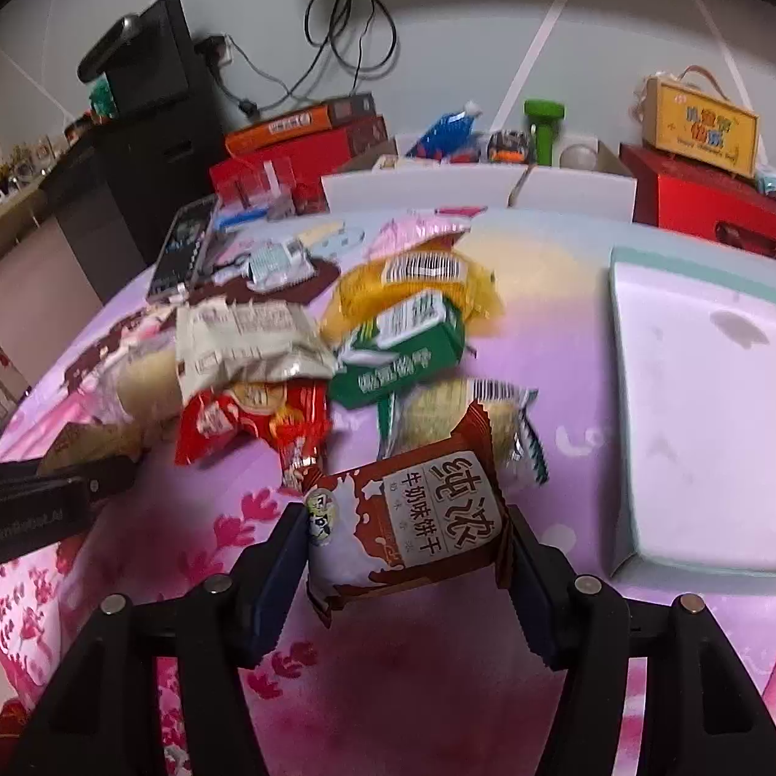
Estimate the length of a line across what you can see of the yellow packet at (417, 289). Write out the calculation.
Actual span ≈ 10.7 cm
Endpoints: (327, 306), (493, 275)
Apparent span = sqrt((493 - 327)^2 + (306 - 275)^2) = 169 px
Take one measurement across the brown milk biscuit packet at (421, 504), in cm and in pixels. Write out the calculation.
Actual span ≈ 6.1 cm
Endpoints: (310, 547), (495, 477)
Apparent span = sqrt((495 - 310)^2 + (547 - 477)^2) = 198 px
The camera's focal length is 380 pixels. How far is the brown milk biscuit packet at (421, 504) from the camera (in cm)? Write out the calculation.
Depth = focal length * actual span / apparent span = 380 * 6.1 / 198 = 11.7 cm
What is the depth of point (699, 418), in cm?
15.4
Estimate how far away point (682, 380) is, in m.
0.173
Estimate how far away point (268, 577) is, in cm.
7.9
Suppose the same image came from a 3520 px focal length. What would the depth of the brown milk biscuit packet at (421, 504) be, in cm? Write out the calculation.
Depth = focal length * actual span / apparent span = 3520 * 6.1 / 198 = 108.4 cm
